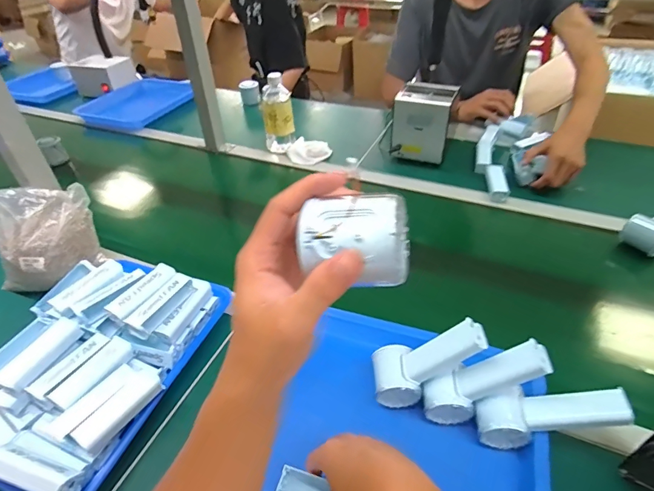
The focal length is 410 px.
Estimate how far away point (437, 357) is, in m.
0.47
